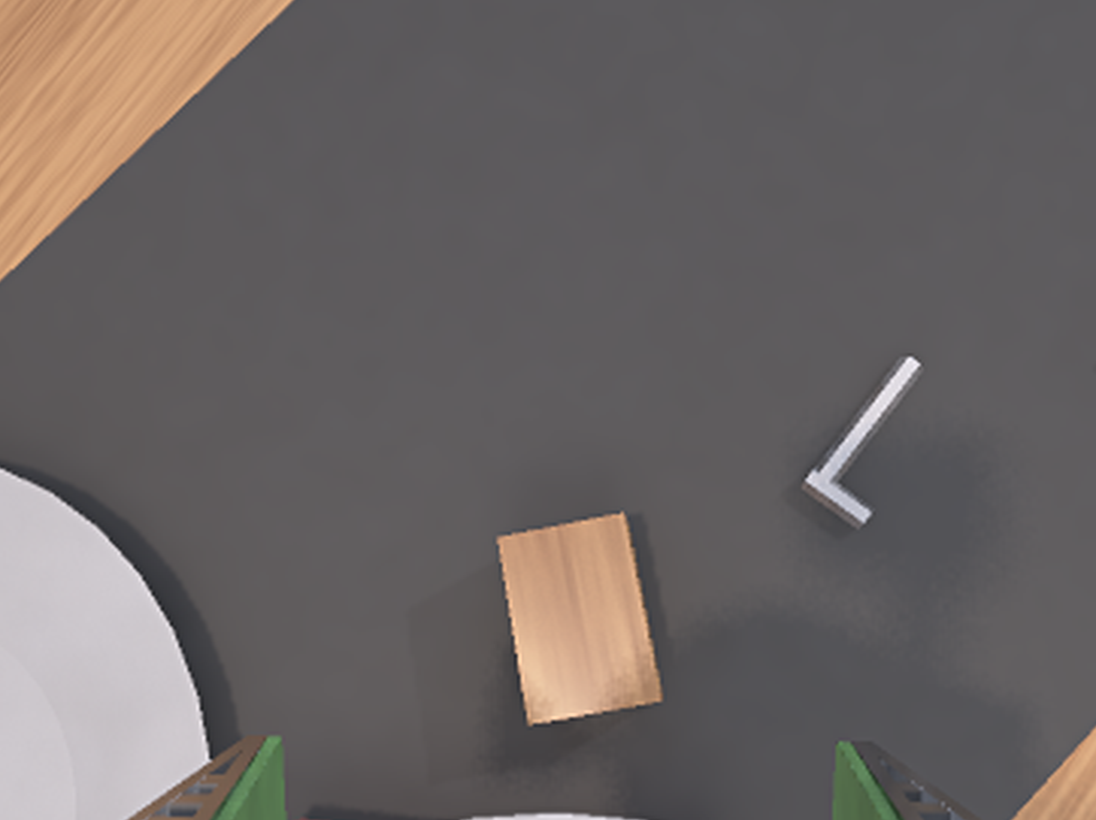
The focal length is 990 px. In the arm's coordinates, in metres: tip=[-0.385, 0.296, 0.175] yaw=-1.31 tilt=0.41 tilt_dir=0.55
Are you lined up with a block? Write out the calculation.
Block: pixel (579, 618)
Going straight down, the gripper lands at: (613, 732)
Error right in the image ≈ -0.006 m
Error up in the image ≈ 0.031 m
Image right, in the arm's axes = (cos(yaw), sin(yaw)) = (cos(-1.31), sin(-1.31)) = (0.258, -0.966)
Image up, in the arm's axes = (-sin(yaw), cos(yaw)) = (0.966, 0.258)
Move = error right × image right + error up × image up = -0.006 × (0.258, -0.966) + 0.031 × (0.966, 0.258) = (0.028, 0.014) m
New position = tip + move = (-0.385, 0.296) + (0.028, 0.014) = (-0.357, 0.310) m
Distance to move = √(0.028² + 0.014²) = 0.031 m
Lined up (within 0.02 m)? 0.031 ≥ 0.02, so no
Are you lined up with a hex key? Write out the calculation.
Hex key: pixel (855, 443)
Going straight down, the gripper lands at: (613, 732)
Error right in the image ≈ 0.072 m
Error up in the image ≈ 0.082 m
Image right, in the arm's axes = (cos(yaw), sin(yaw)) = (cos(-1.31), sin(-1.31)) = (0.258, -0.966)
Image up, in the arm's axes = (-sin(yaw), cos(yaw)) = (0.966, 0.258)
Move = error right × image right + error up × image up = 0.072 × (0.258, -0.966) + 0.082 × (0.966, 0.258) = (0.098, -0.048) m
New position = tip + move = (-0.385, 0.296) + (0.098, -0.048) = (-0.287, 0.248) m
Distance to move = √(0.098² + (-0.048)²) = 0.109 m
Lined up (within 0.02 m)? 0.109 ≥ 0.02, so no
